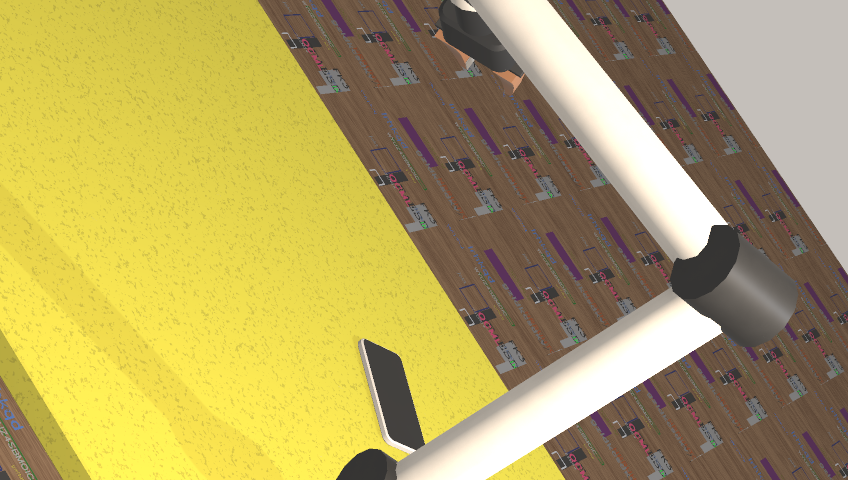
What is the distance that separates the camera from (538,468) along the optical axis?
277.6cm

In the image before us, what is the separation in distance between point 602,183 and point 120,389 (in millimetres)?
3667

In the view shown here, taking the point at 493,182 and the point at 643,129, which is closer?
the point at 643,129

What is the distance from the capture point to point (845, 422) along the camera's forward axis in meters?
6.145

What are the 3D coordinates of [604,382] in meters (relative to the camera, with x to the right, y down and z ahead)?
(0.161, 0.127, 2.114)

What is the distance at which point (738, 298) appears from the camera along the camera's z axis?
203.4 cm

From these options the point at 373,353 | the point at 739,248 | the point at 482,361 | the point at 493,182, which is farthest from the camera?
the point at 493,182

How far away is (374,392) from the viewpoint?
8.418ft

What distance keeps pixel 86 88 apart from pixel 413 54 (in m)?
2.909

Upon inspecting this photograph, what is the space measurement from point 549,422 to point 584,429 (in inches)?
109.73

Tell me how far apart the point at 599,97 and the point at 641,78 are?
4355 millimetres

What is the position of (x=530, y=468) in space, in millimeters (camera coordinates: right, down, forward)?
(124, 266, 2760)

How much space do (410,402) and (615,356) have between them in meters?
0.546

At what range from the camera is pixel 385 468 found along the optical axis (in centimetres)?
222.5

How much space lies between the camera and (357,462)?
2264 millimetres

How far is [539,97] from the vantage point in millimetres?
5804

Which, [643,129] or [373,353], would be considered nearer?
[643,129]

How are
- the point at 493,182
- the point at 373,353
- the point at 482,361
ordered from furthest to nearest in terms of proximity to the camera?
the point at 493,182, the point at 482,361, the point at 373,353

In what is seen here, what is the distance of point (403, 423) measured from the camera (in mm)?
2571

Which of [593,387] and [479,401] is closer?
[593,387]

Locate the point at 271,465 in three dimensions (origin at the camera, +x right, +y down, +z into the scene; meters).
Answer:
(-0.150, 0.222, 2.336)

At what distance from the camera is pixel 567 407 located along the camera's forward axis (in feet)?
7.003

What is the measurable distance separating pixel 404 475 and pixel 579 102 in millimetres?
387
